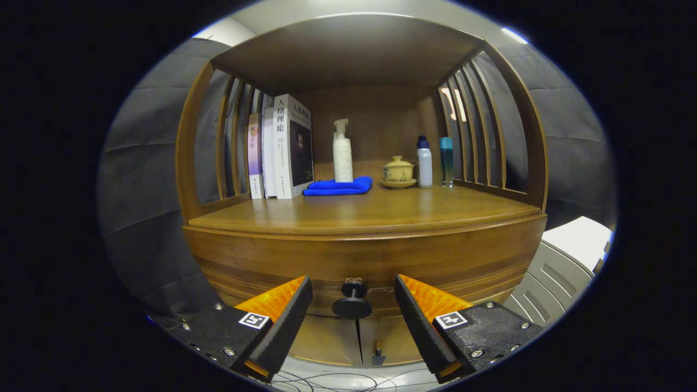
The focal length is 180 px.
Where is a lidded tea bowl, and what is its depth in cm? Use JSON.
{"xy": [398, 171], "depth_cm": 38.1}
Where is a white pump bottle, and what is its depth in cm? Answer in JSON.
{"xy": [342, 152], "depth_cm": 39.7}
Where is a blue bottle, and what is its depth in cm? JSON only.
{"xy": [446, 160], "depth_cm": 39.6}
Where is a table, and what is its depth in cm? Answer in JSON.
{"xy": [370, 214], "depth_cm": 20.6}
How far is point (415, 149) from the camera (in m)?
0.480
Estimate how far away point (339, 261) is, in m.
0.164
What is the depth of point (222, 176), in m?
0.282
